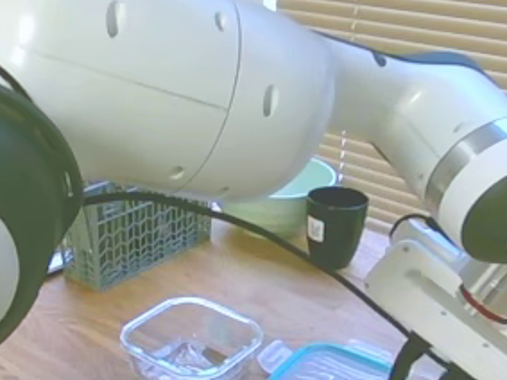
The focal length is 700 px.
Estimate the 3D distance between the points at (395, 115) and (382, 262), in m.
0.162
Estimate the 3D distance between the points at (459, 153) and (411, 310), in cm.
20.2
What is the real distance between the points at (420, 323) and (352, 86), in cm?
24.8
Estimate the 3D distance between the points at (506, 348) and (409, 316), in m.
0.086
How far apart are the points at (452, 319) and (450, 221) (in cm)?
16.3
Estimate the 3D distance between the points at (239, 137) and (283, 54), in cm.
4.5
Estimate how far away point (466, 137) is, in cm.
46.9
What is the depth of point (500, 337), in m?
0.592
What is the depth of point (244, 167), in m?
0.343
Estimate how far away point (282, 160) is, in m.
0.349
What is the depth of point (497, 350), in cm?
59.5
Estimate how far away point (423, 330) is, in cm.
63.5
